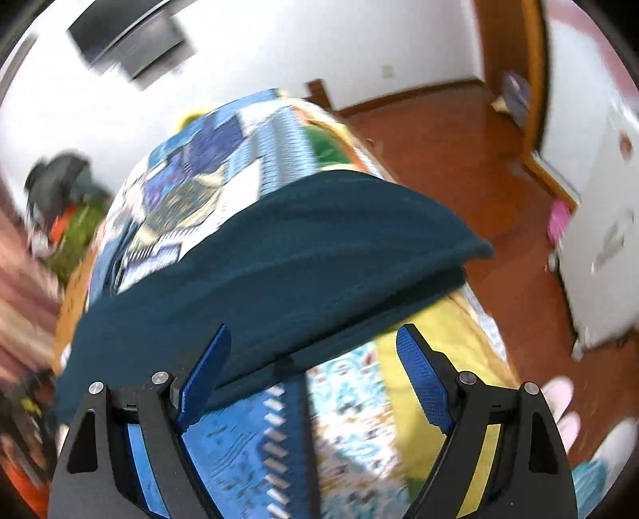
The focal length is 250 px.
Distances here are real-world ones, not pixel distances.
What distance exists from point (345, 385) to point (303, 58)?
1.576 metres

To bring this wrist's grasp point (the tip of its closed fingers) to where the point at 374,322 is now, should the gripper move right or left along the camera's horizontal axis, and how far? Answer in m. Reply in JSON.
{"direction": "right", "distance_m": 0.041}

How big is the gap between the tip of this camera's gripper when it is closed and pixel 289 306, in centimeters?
5.1

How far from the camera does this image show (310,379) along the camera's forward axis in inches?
5.78

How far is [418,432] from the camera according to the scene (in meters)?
0.106

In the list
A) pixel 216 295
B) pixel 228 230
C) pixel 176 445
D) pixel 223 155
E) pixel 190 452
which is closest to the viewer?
pixel 176 445

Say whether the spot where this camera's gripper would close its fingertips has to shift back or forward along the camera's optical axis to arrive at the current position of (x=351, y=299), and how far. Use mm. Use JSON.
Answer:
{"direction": "forward", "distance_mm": 32}

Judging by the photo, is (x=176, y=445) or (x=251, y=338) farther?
(x=251, y=338)

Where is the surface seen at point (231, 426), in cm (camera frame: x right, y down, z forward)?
(-5.8, 11.6, 14.1)

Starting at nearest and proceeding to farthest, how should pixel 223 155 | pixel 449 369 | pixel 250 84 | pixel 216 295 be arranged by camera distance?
pixel 449 369, pixel 216 295, pixel 223 155, pixel 250 84

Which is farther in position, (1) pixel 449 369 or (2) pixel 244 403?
(2) pixel 244 403

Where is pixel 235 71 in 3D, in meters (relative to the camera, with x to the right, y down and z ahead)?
(-0.439, -1.097, 1.037)

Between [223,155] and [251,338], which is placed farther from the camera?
[223,155]

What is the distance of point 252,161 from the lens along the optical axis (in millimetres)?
415

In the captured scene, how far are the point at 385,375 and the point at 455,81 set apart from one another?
2.140 meters

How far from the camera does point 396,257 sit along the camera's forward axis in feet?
0.580

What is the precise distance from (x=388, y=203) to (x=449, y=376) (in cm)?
16.9

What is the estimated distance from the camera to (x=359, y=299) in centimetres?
16.0

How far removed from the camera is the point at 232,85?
1103 mm

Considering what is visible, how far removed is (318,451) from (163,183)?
2.495 feet

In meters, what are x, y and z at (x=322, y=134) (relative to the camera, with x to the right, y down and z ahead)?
(0.017, -0.207, 0.354)

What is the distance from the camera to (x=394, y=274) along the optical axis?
16.4 centimetres

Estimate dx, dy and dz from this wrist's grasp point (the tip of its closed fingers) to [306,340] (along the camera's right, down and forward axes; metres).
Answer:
(-0.005, 0.014, 0.029)

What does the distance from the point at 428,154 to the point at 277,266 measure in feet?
3.889

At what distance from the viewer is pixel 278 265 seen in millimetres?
198

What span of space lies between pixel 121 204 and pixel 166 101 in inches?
34.37

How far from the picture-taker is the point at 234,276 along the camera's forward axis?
208mm
